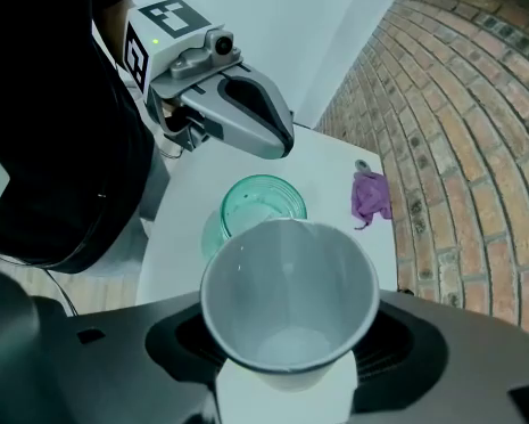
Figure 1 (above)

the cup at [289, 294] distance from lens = 10.4 centimetres
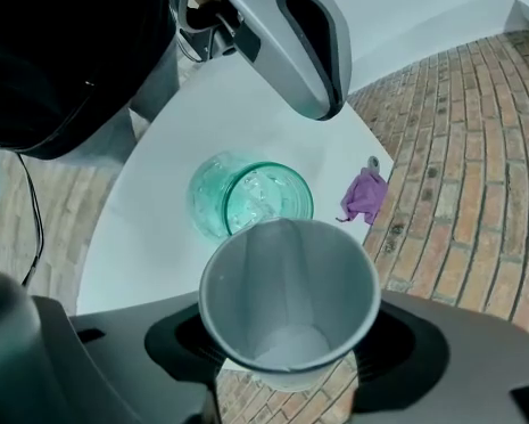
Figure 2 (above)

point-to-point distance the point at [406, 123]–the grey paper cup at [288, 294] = 80.6 centimetres
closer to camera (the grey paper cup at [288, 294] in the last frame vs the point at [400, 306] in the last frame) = the point at [400, 306] in the last frame
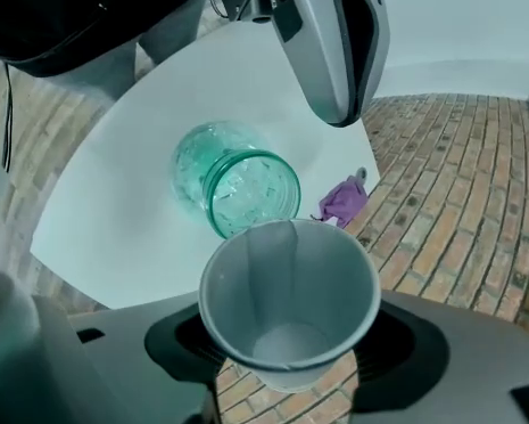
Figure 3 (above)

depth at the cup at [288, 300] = 10.8 centimetres
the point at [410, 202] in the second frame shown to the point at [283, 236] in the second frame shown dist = 49.1 centimetres
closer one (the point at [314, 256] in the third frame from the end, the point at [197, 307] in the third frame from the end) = the point at [197, 307] in the third frame from the end
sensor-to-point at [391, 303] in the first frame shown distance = 6.2 centimetres
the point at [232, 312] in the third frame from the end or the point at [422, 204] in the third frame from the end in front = the point at [232, 312] in the third frame from the end
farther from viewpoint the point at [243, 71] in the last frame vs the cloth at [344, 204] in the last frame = the cloth at [344, 204] in the last frame
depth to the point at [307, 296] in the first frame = 10.0 centimetres
